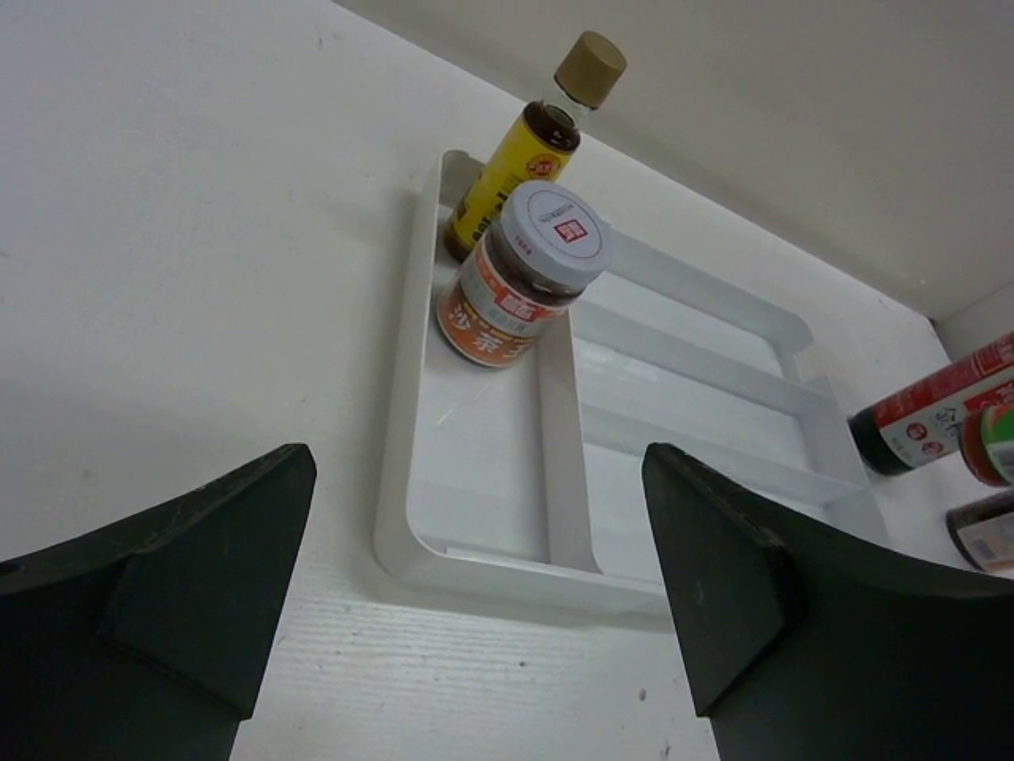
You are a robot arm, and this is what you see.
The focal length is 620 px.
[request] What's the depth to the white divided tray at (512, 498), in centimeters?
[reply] about 33 centimeters
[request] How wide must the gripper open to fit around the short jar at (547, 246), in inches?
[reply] about 2 inches
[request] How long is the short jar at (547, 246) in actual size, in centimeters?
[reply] about 11 centimeters
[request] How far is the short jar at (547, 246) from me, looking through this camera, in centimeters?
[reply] about 30 centimeters
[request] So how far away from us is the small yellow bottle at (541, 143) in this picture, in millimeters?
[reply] about 332 millimeters
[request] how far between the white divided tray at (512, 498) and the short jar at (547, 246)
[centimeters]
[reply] about 13 centimeters
